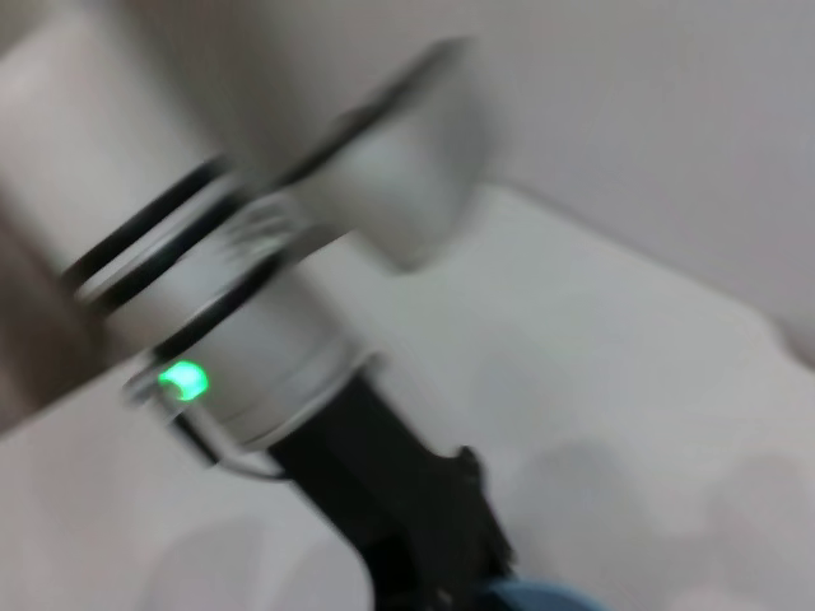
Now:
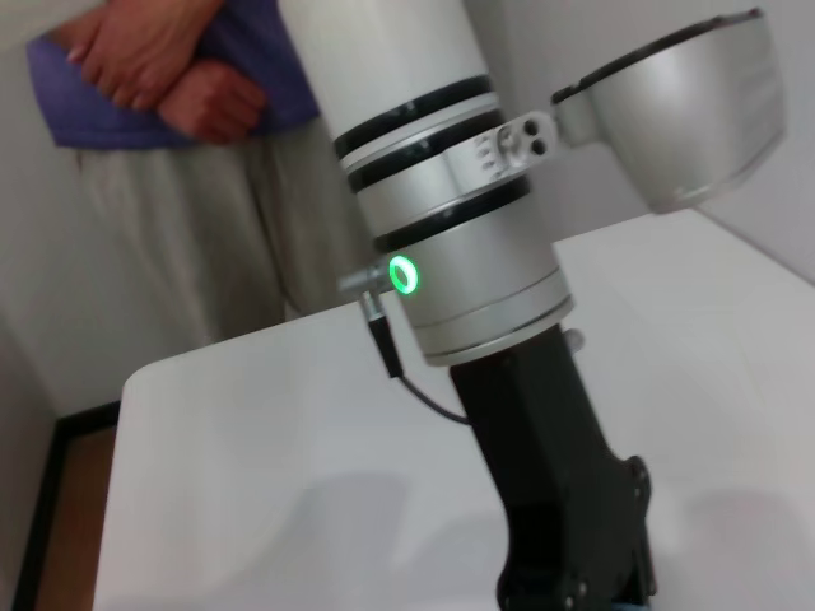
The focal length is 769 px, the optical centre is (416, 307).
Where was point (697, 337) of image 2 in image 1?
[482, 305]
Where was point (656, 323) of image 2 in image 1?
[445, 300]
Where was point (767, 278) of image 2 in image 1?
[533, 231]
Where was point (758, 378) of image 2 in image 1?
[539, 331]
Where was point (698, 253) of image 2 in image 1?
[472, 221]
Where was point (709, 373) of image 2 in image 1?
[498, 337]
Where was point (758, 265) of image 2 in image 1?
[524, 220]
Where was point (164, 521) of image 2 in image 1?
out of view
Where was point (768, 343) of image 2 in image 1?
[543, 294]
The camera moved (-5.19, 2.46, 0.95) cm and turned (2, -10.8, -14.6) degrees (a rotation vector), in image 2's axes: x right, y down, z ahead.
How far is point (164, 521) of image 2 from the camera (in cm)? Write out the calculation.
Match in image 1: out of view, so can't triangulate
Depth ≈ 55.3 cm
